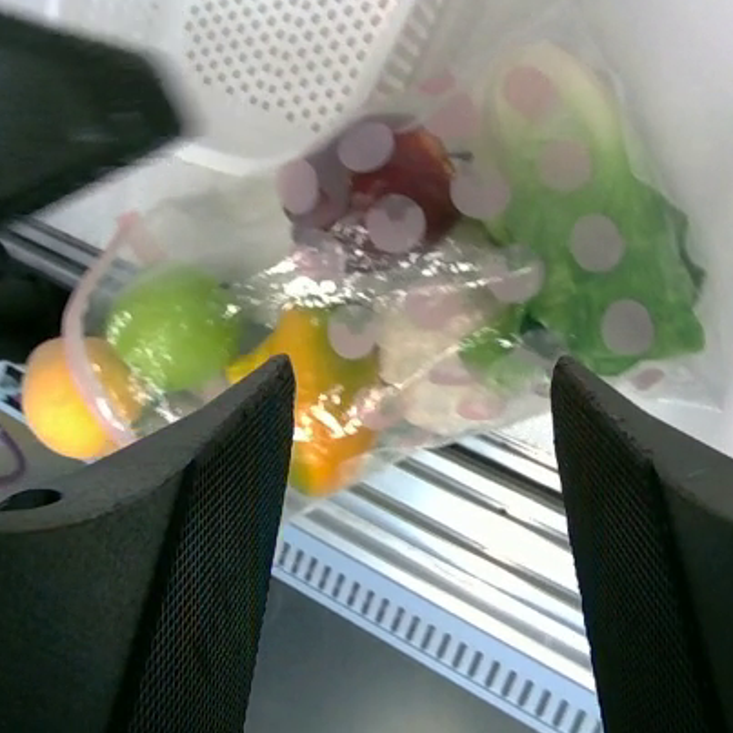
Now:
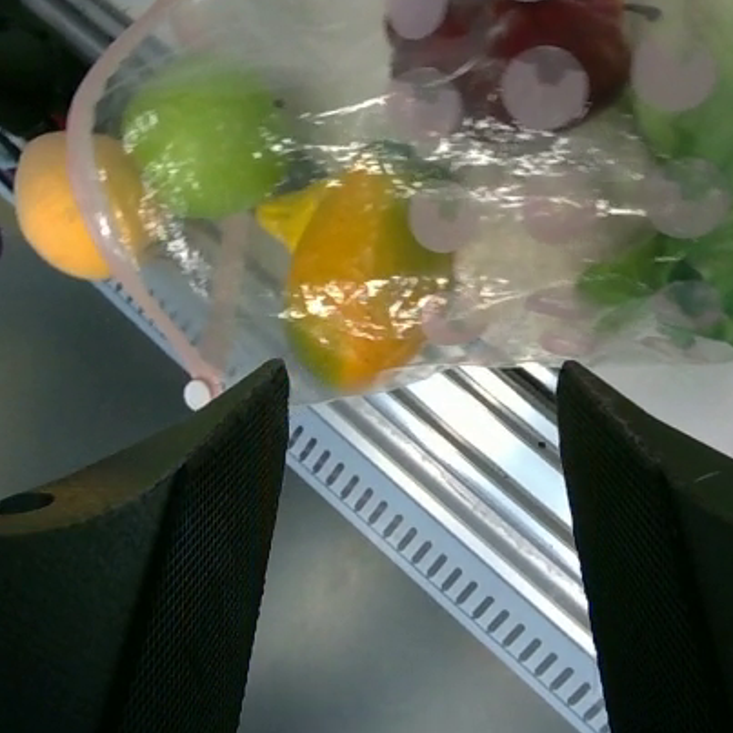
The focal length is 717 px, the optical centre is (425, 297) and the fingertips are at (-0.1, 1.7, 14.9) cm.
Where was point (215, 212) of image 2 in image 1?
[191, 379]
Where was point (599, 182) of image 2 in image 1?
[455, 277]
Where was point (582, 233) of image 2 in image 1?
[452, 317]
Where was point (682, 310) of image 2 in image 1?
[540, 354]
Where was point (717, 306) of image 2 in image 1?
[564, 345]
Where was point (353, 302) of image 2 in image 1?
[307, 417]
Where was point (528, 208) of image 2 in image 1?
[410, 309]
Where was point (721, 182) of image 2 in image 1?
[534, 256]
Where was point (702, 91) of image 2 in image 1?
[505, 199]
